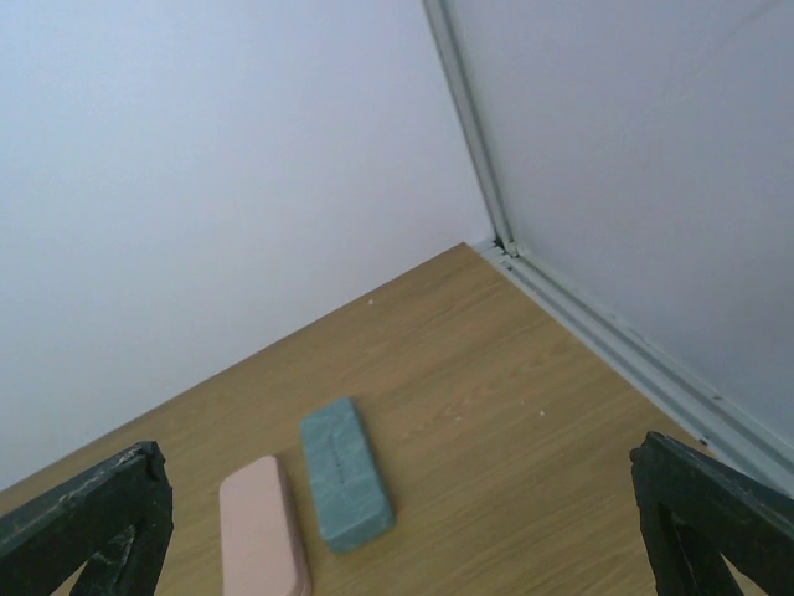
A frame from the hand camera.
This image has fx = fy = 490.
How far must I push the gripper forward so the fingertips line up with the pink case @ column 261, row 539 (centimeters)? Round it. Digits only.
23
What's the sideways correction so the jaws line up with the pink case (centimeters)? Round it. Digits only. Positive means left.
13
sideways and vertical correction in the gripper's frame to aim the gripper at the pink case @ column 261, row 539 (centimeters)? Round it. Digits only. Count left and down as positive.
13, 32
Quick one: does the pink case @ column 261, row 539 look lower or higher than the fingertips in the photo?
lower
